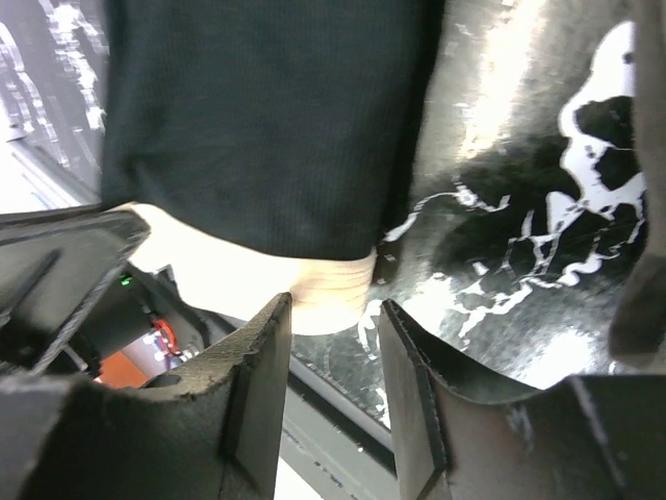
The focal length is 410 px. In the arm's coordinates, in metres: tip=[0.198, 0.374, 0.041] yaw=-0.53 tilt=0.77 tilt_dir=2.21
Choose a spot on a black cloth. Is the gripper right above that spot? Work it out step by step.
Black cloth: at (264, 117)
Where the gripper would land: (342, 299)
Offset right in the image: about -0.032 m
Offset up in the image: about 0.062 m
Image right, in the arm's axes = (cos(yaw), sin(yaw)) = (cos(-0.53), sin(-0.53)) = (0.863, -0.506)
Image up, in the arm's axes = (-sin(yaw), cos(yaw)) = (0.506, 0.863)
Move = offset right * image right + offset up * image up = -0.032 * (0.863, -0.506) + 0.062 * (0.506, 0.863) = (0.004, 0.070) m
New position = tip + move = (0.198, 0.374) + (0.004, 0.070) = (0.202, 0.444) m
Distance to move = sqrt(0.004^2 + 0.070^2) = 0.070 m
Lined up (within 0.02 m)? 0.070 >= 0.02, so no
